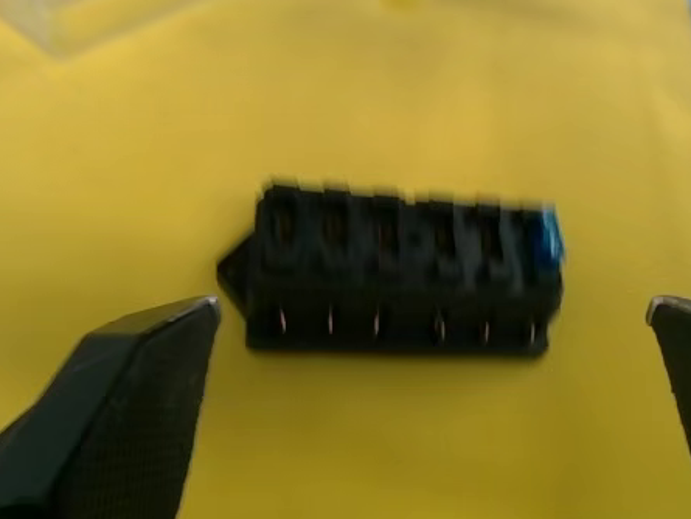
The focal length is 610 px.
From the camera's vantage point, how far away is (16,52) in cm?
25.1

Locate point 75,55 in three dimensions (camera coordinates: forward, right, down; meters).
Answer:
(0.254, -0.110, -0.083)

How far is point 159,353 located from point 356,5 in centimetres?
27.0

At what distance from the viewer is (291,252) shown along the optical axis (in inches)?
6.77

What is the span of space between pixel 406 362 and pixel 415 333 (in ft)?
0.047

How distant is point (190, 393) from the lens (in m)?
0.088

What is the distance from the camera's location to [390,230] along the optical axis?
0.184m

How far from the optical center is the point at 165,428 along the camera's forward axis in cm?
7.8

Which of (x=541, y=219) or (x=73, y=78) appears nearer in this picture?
(x=541, y=219)

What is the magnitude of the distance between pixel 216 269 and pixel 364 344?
0.192 feet

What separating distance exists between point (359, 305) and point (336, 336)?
0.012 metres

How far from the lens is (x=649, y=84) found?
12.15 inches

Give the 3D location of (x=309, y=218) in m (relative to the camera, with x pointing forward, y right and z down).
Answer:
(0.180, -0.011, -0.012)

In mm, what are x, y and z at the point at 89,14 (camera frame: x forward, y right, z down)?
(270, -111, -106)

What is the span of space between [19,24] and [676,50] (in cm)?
33.1

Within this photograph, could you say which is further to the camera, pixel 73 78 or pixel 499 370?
pixel 73 78

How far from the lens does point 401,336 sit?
18.1cm

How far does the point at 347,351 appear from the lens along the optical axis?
179mm

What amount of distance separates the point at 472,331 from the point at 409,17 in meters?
0.187

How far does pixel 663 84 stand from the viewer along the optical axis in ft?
1.021
